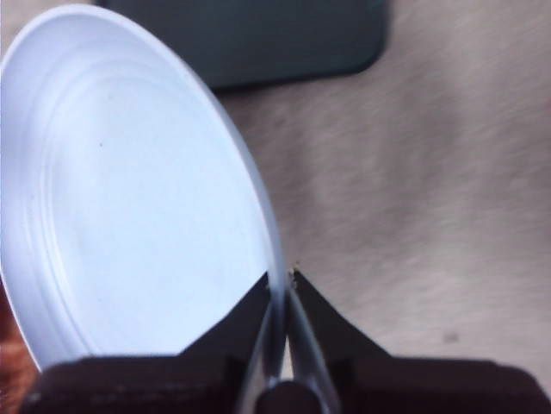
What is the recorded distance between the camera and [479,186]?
0.216 m

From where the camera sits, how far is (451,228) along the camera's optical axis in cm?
22.0

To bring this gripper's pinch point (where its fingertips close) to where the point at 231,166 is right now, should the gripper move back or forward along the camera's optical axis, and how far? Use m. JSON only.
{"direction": "forward", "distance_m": 0.019}

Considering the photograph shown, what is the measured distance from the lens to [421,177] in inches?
9.06

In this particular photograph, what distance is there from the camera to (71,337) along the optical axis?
219 millimetres

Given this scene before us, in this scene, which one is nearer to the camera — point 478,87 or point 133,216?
point 133,216

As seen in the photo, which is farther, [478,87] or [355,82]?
[355,82]

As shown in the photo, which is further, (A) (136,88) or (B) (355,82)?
(B) (355,82)

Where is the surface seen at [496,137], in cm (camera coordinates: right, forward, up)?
(11.8, 21.5, 3.8)

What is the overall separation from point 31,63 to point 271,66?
150mm

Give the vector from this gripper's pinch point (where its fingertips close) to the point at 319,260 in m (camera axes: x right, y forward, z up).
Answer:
(0.024, 0.131, -0.006)

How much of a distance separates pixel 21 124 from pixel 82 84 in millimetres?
49

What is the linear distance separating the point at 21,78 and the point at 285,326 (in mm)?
168

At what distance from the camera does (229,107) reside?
0.973ft

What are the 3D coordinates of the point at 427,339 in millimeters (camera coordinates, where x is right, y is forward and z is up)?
(82, 220, -75)

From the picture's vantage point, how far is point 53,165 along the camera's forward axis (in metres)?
0.209

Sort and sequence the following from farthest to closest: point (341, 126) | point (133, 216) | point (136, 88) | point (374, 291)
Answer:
point (341, 126) > point (374, 291) > point (133, 216) > point (136, 88)

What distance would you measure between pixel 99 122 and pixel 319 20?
16.3 cm

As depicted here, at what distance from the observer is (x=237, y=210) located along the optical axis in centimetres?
14.6

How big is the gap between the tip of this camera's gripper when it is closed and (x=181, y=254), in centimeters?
6.9

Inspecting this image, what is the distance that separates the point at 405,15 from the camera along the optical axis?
24.4 cm

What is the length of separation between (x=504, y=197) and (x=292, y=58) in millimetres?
161

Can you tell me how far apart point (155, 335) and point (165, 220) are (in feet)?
0.200

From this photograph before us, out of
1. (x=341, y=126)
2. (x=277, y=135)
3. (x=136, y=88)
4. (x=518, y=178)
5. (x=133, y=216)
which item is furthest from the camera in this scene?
(x=277, y=135)

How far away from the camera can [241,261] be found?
0.495ft

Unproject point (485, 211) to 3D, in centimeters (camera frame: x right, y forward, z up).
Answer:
(11.1, 21.3, -0.3)

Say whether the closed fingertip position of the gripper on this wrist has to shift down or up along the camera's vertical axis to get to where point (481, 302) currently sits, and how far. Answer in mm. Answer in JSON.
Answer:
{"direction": "down", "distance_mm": 22}
